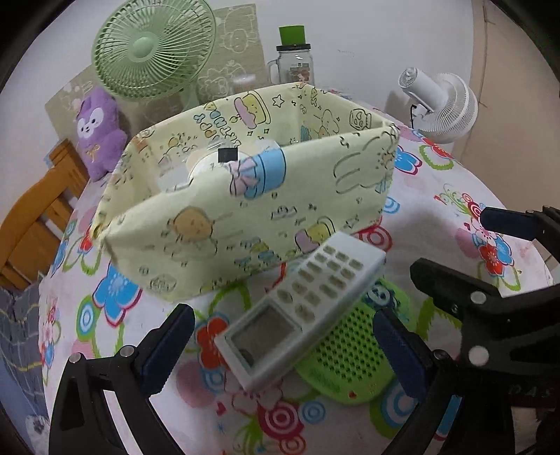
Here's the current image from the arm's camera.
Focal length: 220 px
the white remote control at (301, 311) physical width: 4 centimetres.
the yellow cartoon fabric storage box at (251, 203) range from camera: 10 centimetres.
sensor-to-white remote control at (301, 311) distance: 12 centimetres.
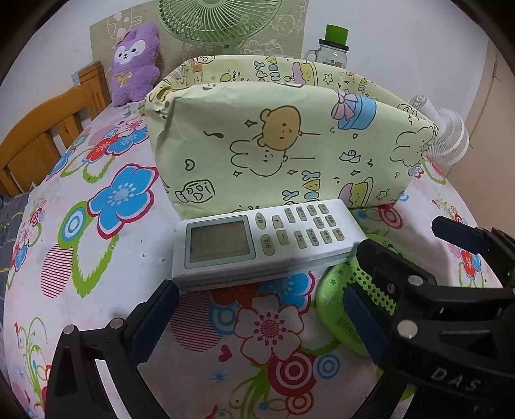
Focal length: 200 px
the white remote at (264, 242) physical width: 4 centimetres.
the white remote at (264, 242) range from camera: 11 centimetres.
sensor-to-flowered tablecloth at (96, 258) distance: 12 centimetres.
